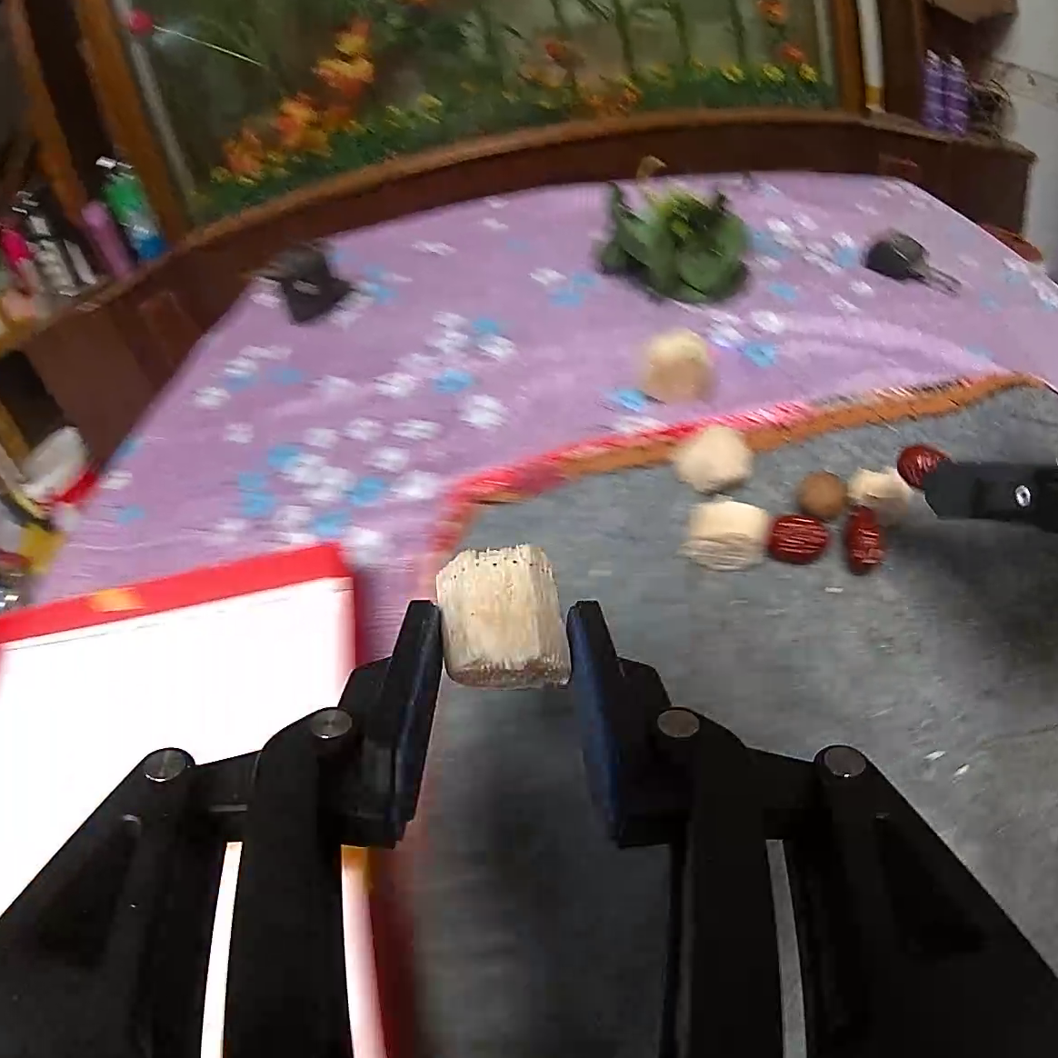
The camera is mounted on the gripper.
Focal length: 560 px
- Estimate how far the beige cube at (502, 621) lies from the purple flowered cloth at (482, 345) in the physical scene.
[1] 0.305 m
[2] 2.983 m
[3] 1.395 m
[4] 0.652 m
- 1
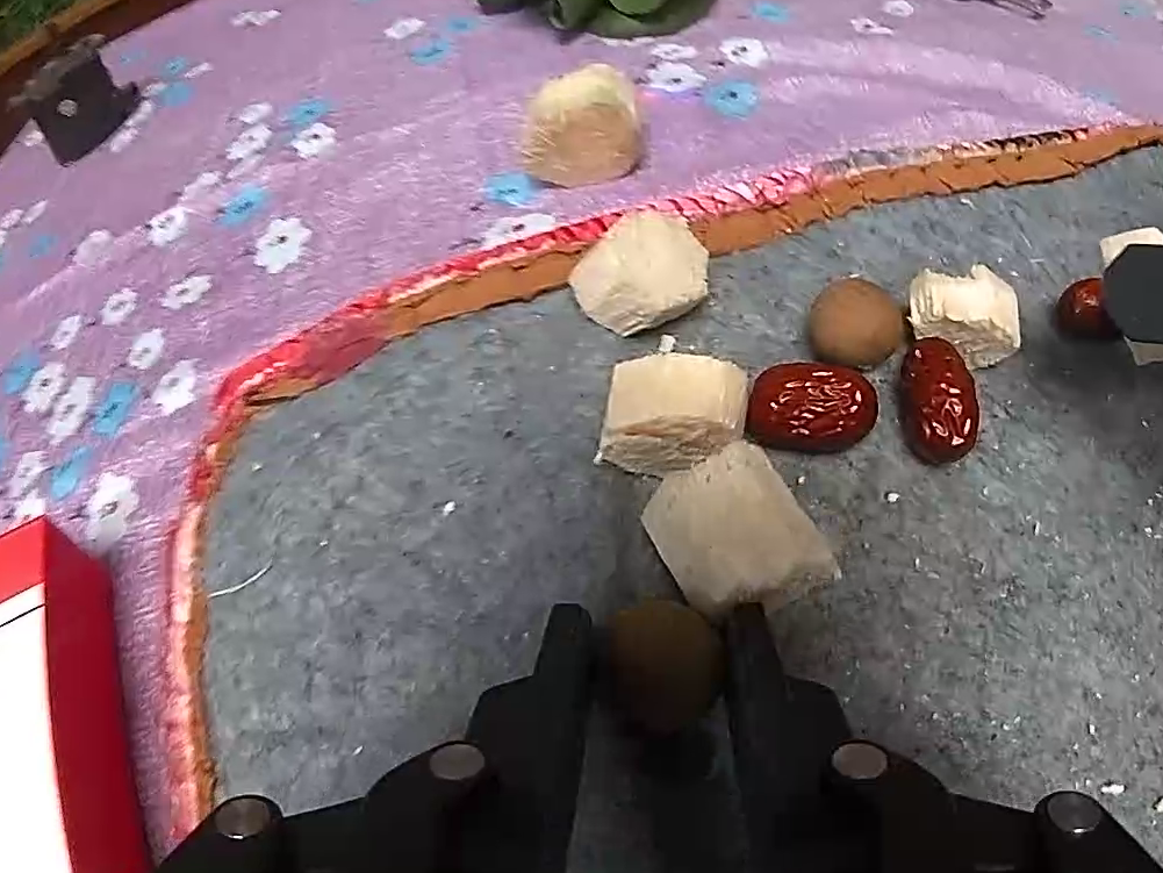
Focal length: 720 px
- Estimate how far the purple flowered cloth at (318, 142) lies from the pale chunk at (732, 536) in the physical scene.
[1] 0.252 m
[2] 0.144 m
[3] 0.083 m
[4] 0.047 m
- 1
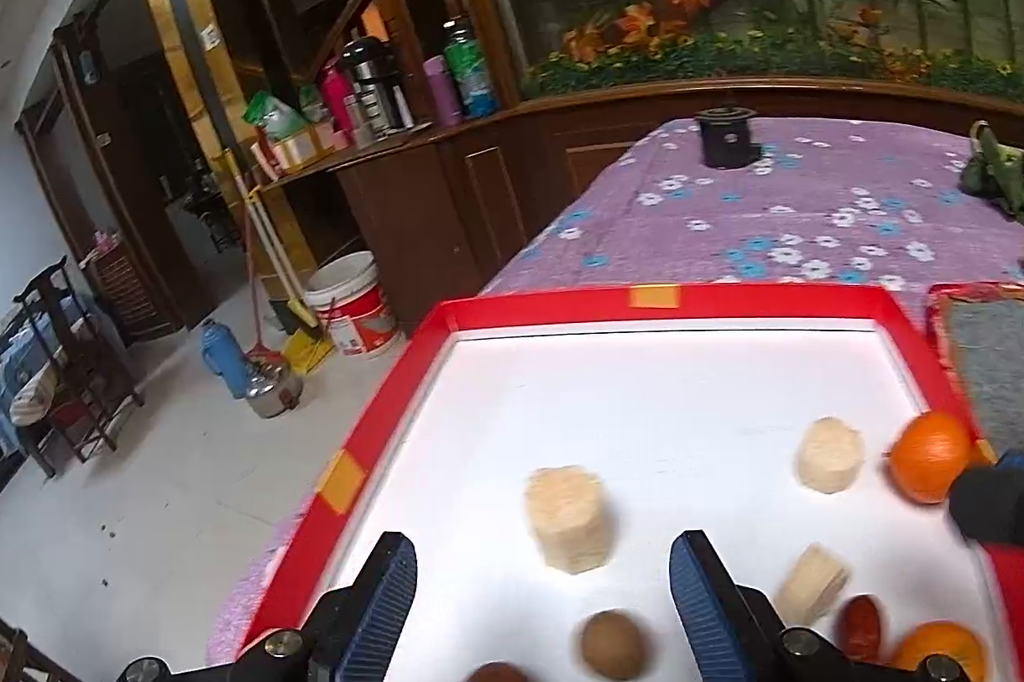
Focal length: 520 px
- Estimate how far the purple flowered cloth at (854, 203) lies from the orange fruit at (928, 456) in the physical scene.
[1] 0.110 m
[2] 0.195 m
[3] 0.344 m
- 3
